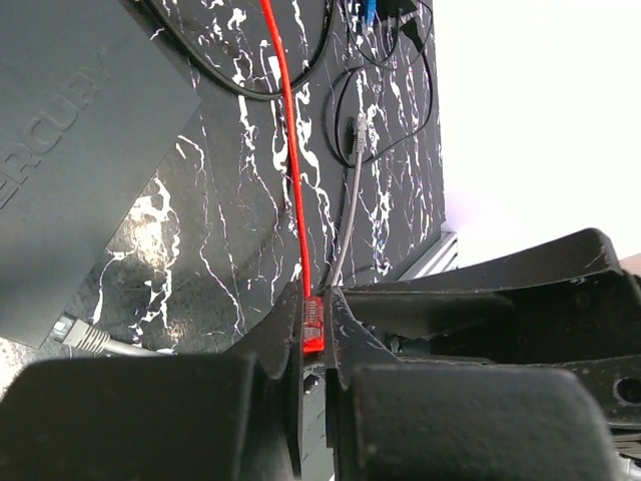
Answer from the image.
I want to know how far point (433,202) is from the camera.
approximately 26.2 in
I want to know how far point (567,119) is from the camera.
approximately 24.2 in
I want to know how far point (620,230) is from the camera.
approximately 25.1 in
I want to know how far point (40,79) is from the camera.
approximately 6.5 in
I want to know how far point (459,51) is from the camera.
approximately 25.7 in
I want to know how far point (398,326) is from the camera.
approximately 7.5 in
